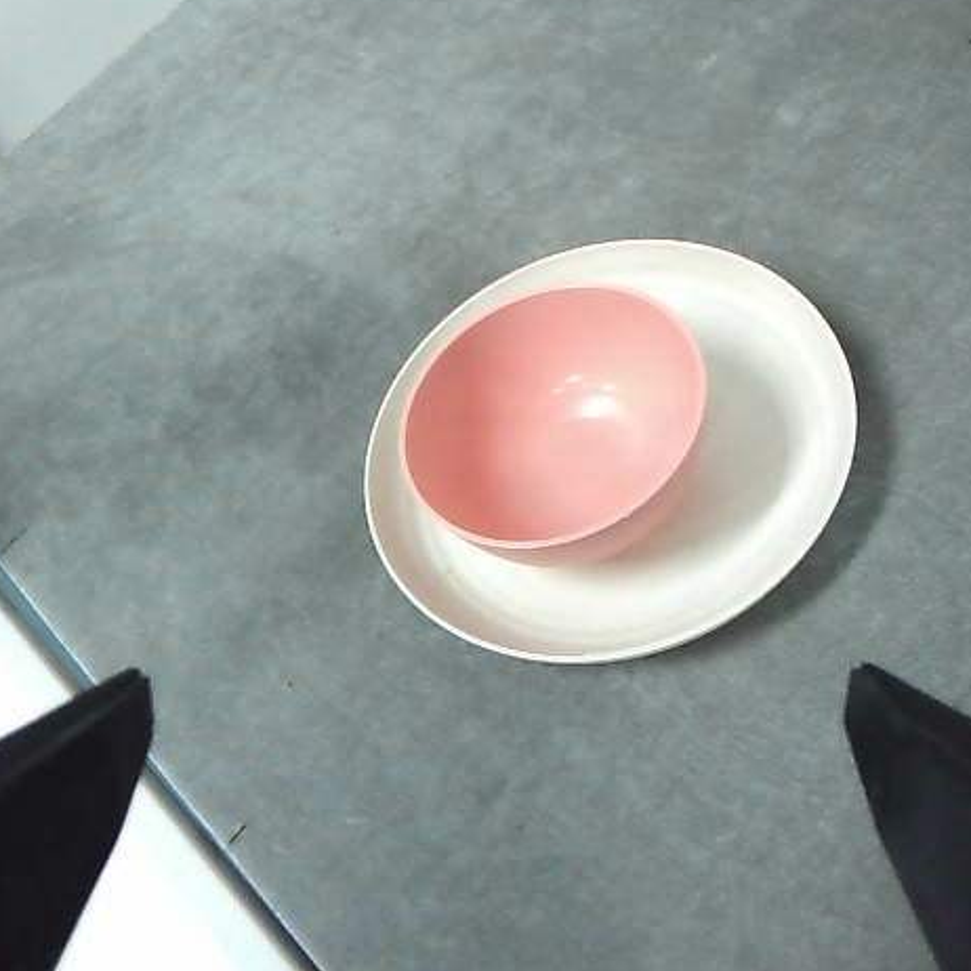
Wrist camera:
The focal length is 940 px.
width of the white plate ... 20.2 cm
